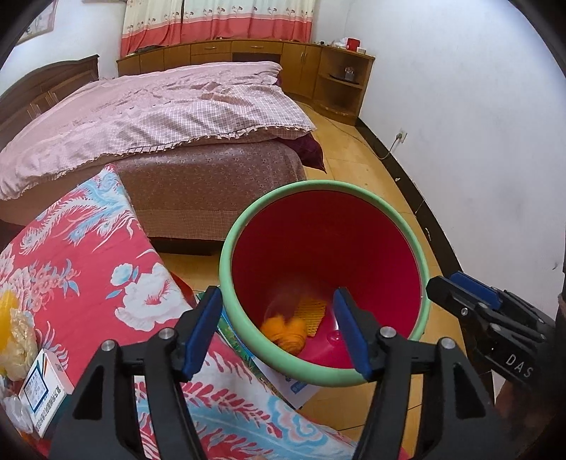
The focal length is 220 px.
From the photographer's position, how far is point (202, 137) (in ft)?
1.561

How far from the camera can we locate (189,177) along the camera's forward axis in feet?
1.713

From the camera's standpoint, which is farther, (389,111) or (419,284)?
(389,111)

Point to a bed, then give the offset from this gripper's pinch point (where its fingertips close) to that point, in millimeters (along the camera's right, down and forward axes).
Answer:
(159,117), offset (-349, -372, 360)

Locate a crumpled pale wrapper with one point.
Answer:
(17, 335)

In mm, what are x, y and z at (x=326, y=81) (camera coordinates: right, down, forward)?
(495, -1654, 1894)

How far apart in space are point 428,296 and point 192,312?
15.4cm

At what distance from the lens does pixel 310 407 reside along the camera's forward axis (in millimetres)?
476

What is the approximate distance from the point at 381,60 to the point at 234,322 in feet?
7.126

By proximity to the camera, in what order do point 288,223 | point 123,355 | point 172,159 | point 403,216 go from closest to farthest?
point 123,355, point 288,223, point 172,159, point 403,216

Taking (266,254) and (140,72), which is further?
(140,72)

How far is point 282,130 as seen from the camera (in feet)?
1.628

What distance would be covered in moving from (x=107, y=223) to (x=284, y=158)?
0.454 m

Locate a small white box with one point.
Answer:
[44,389]

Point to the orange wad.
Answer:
[286,331]

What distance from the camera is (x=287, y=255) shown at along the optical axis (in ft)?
1.158

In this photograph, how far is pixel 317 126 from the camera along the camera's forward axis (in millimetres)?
1816

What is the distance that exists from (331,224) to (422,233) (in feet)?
3.421

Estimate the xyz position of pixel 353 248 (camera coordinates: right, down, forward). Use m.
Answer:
(0.118, 0.024, 0.338)

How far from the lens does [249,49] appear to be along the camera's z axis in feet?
6.228

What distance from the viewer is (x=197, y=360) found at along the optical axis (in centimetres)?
7.3

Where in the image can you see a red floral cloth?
(88, 276)
